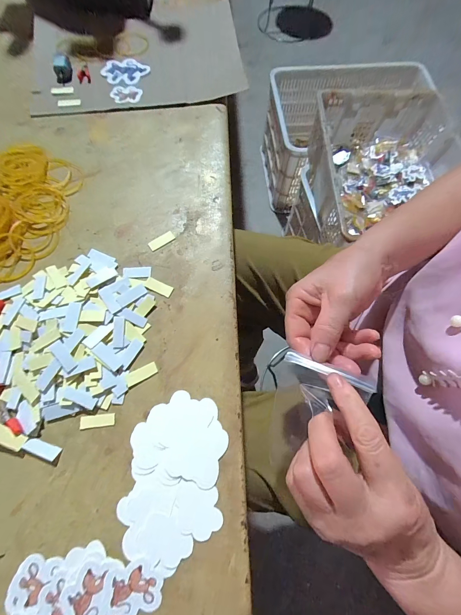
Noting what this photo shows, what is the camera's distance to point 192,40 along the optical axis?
1.554ft

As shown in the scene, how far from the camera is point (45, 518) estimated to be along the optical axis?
20.6 cm

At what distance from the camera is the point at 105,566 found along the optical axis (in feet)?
0.64

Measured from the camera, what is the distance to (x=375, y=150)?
0.83m

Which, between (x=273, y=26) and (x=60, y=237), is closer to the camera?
(x=60, y=237)

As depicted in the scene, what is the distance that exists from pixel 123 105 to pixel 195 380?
0.35 m

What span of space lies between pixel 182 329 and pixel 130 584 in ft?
0.62

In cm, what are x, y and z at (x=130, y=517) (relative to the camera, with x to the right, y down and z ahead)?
(-7.5, 15.9, 20.6)

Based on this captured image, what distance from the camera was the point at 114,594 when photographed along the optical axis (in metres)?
0.19

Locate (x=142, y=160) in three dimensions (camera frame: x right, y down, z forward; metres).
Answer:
(-0.103, -0.172, 0.319)

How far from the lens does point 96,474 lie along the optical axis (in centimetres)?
21.7

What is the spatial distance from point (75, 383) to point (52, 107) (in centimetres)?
34.6

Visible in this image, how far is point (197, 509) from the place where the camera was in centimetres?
20.7

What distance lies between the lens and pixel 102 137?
1.082 ft

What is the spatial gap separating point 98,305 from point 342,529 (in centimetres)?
25.2

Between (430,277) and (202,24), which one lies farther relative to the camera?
(202,24)

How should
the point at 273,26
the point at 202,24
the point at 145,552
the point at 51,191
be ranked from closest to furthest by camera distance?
the point at 145,552 → the point at 51,191 → the point at 202,24 → the point at 273,26

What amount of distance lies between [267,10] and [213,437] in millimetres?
2183

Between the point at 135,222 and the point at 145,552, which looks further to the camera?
the point at 135,222

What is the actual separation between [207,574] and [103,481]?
10.2 centimetres

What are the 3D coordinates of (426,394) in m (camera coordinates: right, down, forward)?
(0.177, 0.078, 0.246)

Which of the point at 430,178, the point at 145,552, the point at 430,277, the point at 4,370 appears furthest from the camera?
the point at 430,178

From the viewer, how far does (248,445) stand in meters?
0.33
